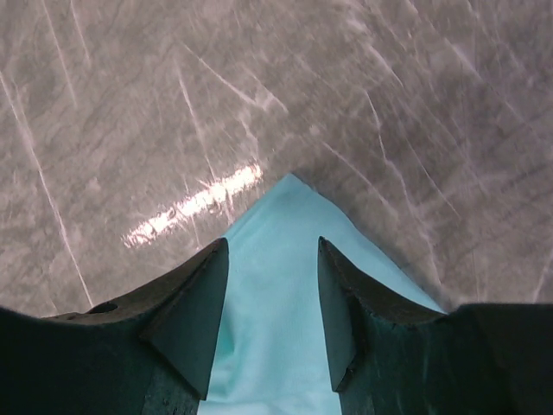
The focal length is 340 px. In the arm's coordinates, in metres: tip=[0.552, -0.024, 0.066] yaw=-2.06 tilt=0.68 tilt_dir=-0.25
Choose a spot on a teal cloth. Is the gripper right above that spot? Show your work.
Teal cloth: pixel (270, 367)
Where the gripper would land: (289, 221)
Offset right in the picture ~ -0.014 m
Offset up in the picture ~ -0.100 m
Picture right, in the arm's axes = (cos(yaw), sin(yaw)) = (cos(-2.06), sin(-2.06)) = (-0.470, -0.883)
Picture up, in the arm's axes = (-sin(yaw), cos(yaw)) = (0.883, -0.470)
Move = offset right * picture right + offset up * picture up = -0.014 * (-0.470, -0.883) + (-0.100) * (0.883, -0.470) = (-0.082, 0.059) m
Goal = tip + move = (0.552, -0.024) + (-0.082, 0.059) = (0.470, 0.035) m
Length of the move = sqrt((-0.082)**2 + 0.059**2) = 0.101 m
Lined up (within 0.02 m)? 0.101 >= 0.02, so no
